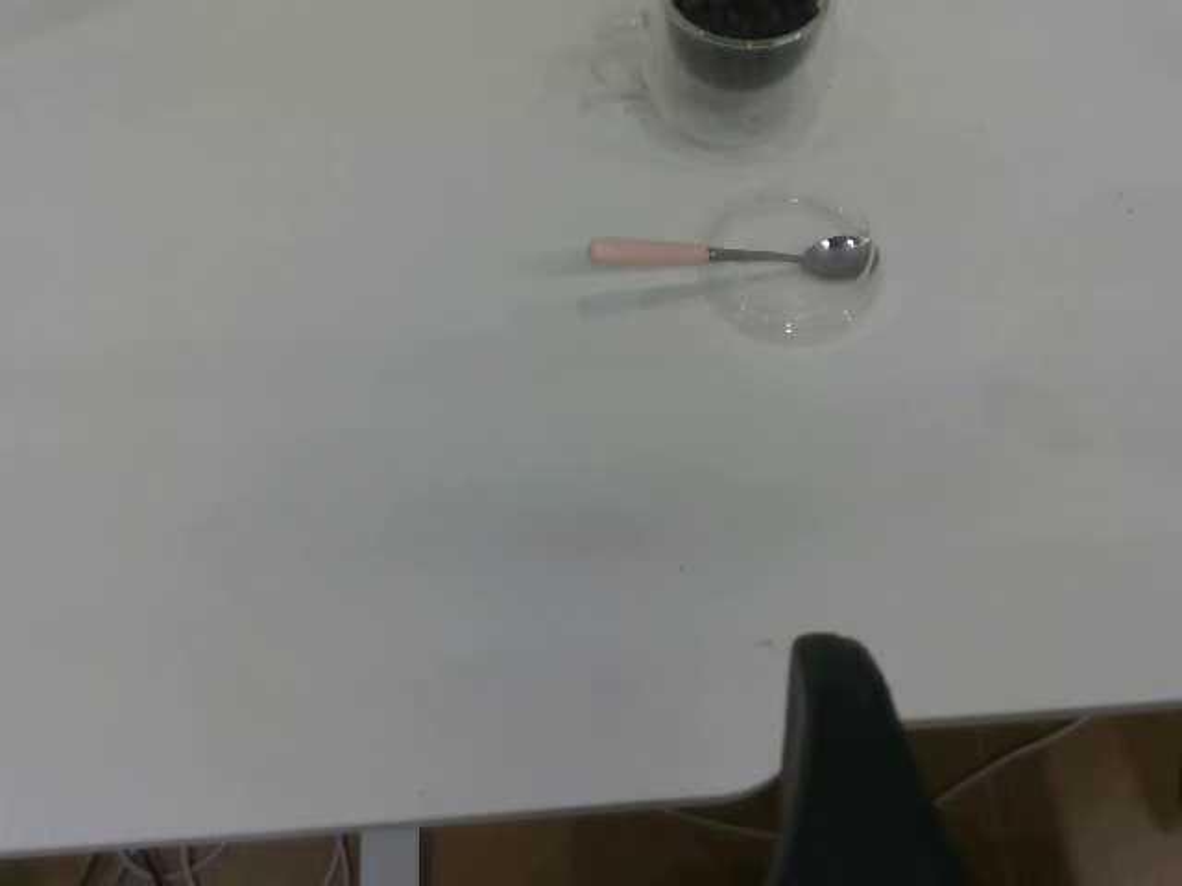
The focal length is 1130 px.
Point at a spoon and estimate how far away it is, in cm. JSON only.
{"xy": [835, 257], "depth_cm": 56.1}
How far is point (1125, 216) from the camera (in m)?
0.575
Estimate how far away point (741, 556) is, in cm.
49.7
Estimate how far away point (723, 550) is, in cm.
49.8
